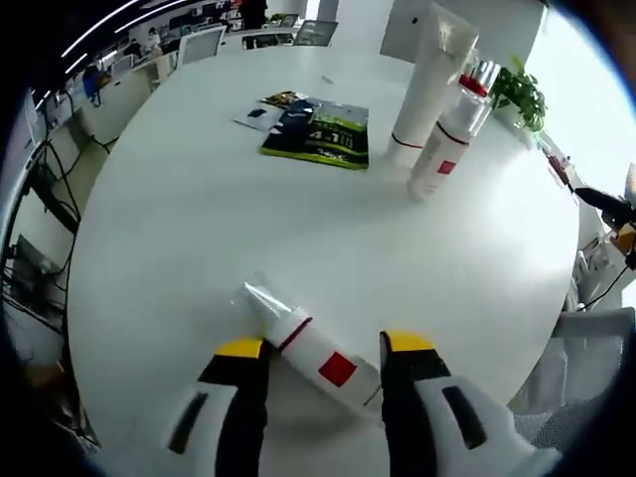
<question>depth of the dark green packet at (321, 133) relative to pixel (239, 328), how much more
Tell me briefly.</question>
<answer>Close to 10.5 cm.</answer>
<question>depth of pixel (330, 60) relative to the white pump bottle at (449, 145), how much more
Tell me briefly.</question>
<answer>Close to 34.1 cm.</answer>
<question>depth of the tall white tube at (426, 90) relative to the small white bottle at (309, 354), how much more
Tell me briefly.</question>
<answer>Close to 3.6 cm.</answer>
<question>depth of pixel (450, 285) relative to pixel (281, 361), how much more
Tell me briefly.</question>
<answer>Close to 3.8 cm.</answer>
<question>depth of pixel (486, 169) relative to pixel (453, 127), how much more
Tell me briefly.</question>
<answer>Close to 14.5 cm.</answer>
